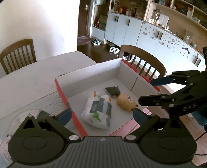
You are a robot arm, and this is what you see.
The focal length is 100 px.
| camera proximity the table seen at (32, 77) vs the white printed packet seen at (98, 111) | The white printed packet |
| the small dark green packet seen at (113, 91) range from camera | 36.9 centimeters |
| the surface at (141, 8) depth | 152.1 centimeters |
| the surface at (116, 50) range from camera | 227.2 centimeters |
